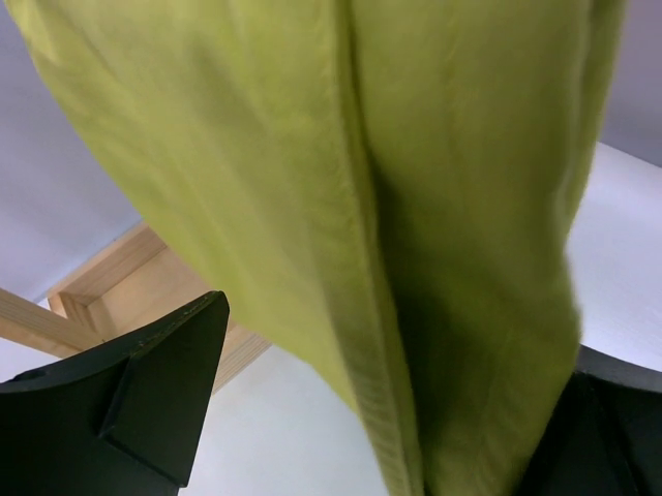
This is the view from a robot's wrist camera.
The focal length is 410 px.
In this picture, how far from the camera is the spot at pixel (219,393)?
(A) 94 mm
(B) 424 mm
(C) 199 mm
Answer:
(B)
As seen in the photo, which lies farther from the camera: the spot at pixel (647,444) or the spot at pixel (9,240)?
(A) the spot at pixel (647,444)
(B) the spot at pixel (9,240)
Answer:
(B)
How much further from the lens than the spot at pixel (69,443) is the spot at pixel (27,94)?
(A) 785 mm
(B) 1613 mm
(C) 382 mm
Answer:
(C)
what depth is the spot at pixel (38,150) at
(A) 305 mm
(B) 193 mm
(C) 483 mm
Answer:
(C)
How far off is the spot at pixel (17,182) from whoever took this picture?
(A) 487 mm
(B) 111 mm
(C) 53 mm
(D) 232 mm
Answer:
(A)
